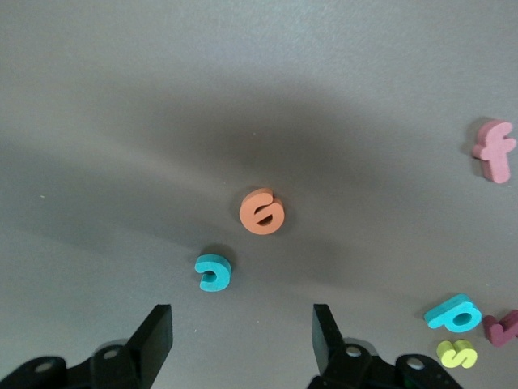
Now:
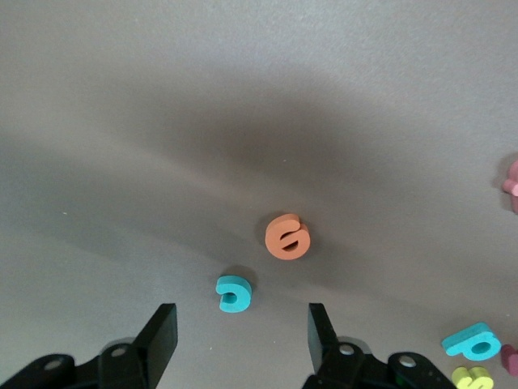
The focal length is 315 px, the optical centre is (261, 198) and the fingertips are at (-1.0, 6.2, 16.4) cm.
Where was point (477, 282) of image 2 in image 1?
[455, 252]
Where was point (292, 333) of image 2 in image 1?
[275, 312]
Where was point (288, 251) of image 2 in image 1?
[263, 226]
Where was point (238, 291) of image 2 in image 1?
[217, 269]
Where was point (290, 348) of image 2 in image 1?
[275, 328]
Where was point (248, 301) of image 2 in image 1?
[227, 279]
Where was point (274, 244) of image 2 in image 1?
[249, 218]
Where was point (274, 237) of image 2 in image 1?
[249, 212]
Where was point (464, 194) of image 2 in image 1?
[435, 162]
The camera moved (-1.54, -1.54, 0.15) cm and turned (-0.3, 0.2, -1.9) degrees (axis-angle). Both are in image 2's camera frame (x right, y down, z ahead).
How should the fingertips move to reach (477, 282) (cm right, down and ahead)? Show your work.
Same point in image 1: (455, 252)
Lens distortion: small
With the camera's turn undone = (455, 252) rotated by (0.3, -0.2, 1.9) degrees = (451, 257)
Parallax in x = 451 - 477 = -26 px
Pixels from centre = 451 - 261 = 190 px
Depth = (focal length · move right - pixels from centre · move ahead) / parallax = (315 · (-1.54) - 190 · 0.15) / (-26) = (-485.1 - 28.5) / (-26) = -513.6 / (-26) = 19.8 cm
Right of the camera ≈ 13.8 cm
Down from the camera ≈ 5.4 cm
Offset = (right, down, depth) - fingertips = (13.8, 5.4, 19.8) - (-1.0, 6.2, 16.4) = (14.8, -0.8, 3.4) cm
Is that point where the fingertips would close? no
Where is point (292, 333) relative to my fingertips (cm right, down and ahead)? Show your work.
Same point in image 1: (275, 312)
Lens distortion: small
With the camera's turn undone = (275, 312) rotated by (0.3, -0.2, 1.9) degrees = (270, 311)
Parallax in x = 270 - 292 = -22 px
Pixels from centre = 270 - 261 = 9 px
Depth = (focal length · move right - pixels from centre · move ahead) / parallax = (315 · (-1.54) - 9 · 0.15) / (-22) = (-485.1 - 1.35) / (-22) = -486.45 / (-22) = 22.1 cm
Right of the camera = (x - centre x) · depth / focal length = (292 - 261) · 22.1 / 315 = 2.2 cm
Down from the camera = (y - centre y) · depth / focal length = (333 - 198) · 22.1 / 315 = 9.5 cm
Offset = (right, down, depth) - fingertips = (2.2, 9.5, 22.1) - (-1.0, 6.2, 16.4) = (3.2, 3.3, 5.7) cm
Is that point where the fingertips would close? no
